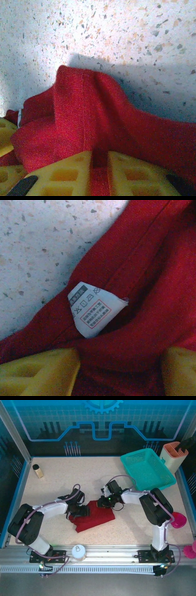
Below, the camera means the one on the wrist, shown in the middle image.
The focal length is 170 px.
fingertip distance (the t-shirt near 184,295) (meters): 0.048
